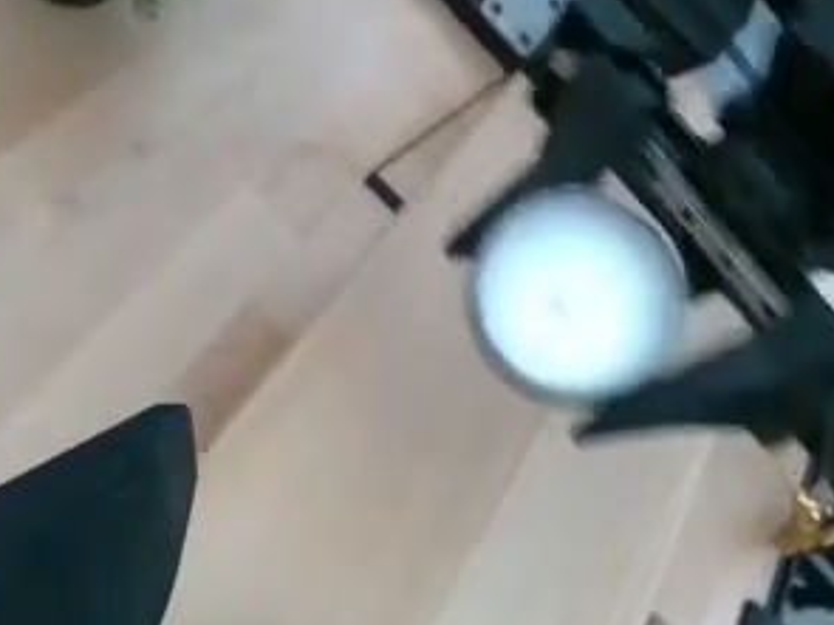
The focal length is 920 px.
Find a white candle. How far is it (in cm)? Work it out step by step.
Pixel: (569, 289)
Endpoints: (475, 333), (674, 253)
Size in the image = sqrt((674 - 475)^2 + (333 - 253)^2) = 214 px
Real size ≈ 6.0 cm
Distance = focal length * real size / size in the image = 920 * 6.0 / 214 = 25.8 cm
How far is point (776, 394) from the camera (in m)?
0.26
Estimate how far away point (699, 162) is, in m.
0.29
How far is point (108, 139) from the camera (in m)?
0.49
